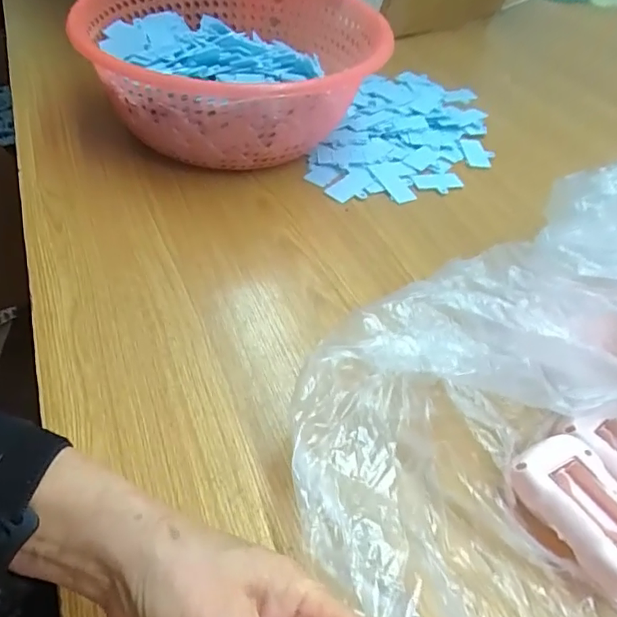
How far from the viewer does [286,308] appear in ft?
1.41

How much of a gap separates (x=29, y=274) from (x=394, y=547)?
344mm

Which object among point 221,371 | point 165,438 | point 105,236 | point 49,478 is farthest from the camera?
point 105,236

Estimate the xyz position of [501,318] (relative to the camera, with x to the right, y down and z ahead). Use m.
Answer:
(0.113, 0.007, 0.332)

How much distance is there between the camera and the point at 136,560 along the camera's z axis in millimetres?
191

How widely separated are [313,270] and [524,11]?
3.202 ft

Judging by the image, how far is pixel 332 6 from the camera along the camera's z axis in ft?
2.26

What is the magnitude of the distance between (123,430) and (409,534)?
0.18 meters

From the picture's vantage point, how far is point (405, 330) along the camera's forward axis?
1.042 ft

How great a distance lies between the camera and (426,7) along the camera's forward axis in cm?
90.9

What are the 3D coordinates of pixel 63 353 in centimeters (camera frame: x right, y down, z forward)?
(-18.3, 3.4, 35.9)

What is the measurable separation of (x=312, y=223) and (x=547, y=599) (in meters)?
0.35

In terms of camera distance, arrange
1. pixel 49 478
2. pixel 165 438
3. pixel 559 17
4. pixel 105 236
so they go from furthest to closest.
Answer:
1. pixel 559 17
2. pixel 105 236
3. pixel 165 438
4. pixel 49 478

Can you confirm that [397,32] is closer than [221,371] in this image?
No

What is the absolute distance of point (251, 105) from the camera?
466 millimetres

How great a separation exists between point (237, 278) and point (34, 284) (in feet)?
0.56

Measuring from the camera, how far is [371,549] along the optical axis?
26.6cm

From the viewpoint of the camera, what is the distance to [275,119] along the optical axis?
19.44 inches

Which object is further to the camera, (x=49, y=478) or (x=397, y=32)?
(x=397, y=32)

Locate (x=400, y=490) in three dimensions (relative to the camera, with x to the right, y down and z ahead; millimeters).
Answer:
(50, 106, 303)

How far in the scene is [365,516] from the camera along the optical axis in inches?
11.03

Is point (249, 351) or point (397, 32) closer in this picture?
point (249, 351)

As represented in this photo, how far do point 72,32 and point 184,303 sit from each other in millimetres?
287
